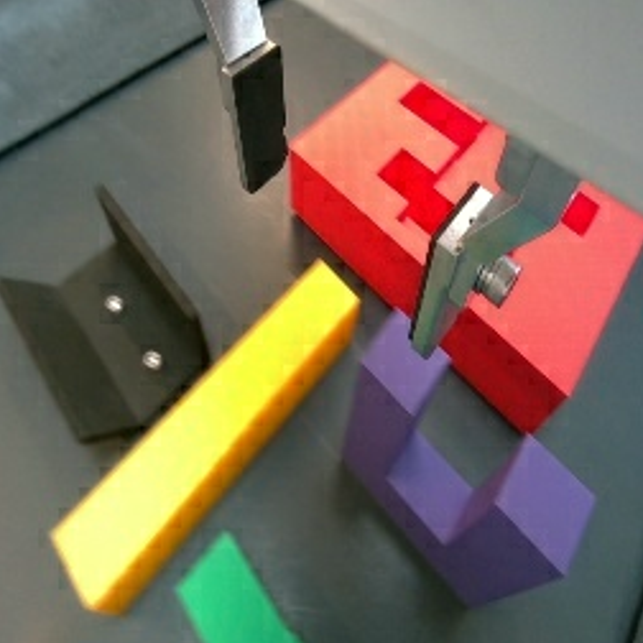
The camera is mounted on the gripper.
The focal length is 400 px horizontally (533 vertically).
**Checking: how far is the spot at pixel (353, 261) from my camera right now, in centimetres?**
Roughly 32.1 centimetres from the viewpoint.

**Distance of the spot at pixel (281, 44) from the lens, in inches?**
That's 18.2 inches.

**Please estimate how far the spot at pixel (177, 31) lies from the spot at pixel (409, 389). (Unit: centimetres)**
I'd say 42.6 centimetres.

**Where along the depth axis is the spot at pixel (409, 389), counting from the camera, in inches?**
About 6.9 inches from the camera.

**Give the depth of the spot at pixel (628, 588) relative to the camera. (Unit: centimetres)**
Estimated at 23.7 centimetres.

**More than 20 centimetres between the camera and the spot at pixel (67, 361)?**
yes

